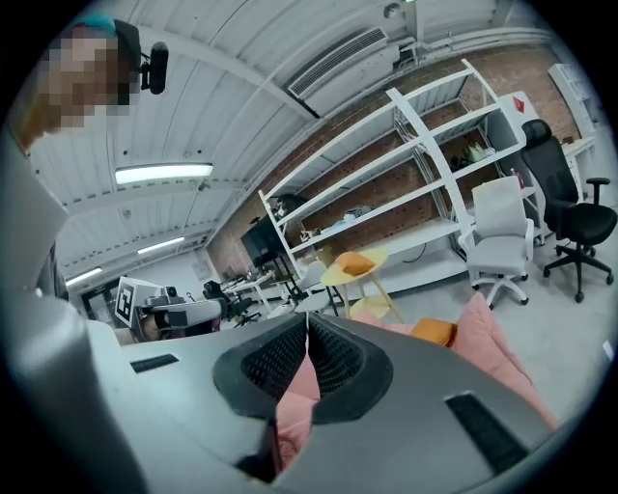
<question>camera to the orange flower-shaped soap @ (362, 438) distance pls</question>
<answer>not in view</answer>
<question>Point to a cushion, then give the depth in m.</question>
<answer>(435, 332), 0.44 m</answer>
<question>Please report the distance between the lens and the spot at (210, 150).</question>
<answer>1.66 m</answer>
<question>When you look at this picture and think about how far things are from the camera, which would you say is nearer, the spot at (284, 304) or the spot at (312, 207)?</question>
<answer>the spot at (312, 207)</answer>
